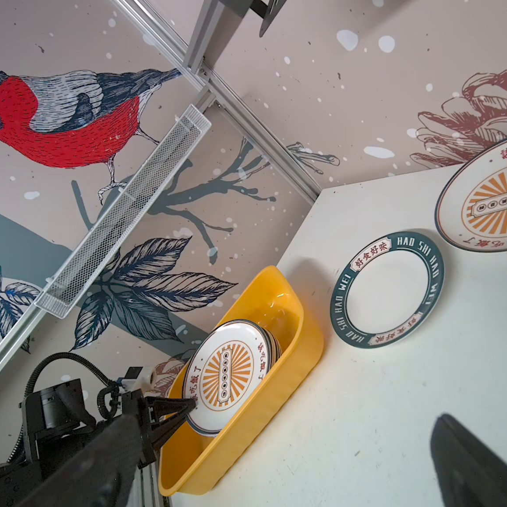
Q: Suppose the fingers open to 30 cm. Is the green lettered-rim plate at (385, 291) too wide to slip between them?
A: no
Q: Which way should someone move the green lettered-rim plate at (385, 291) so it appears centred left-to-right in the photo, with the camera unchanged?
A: left
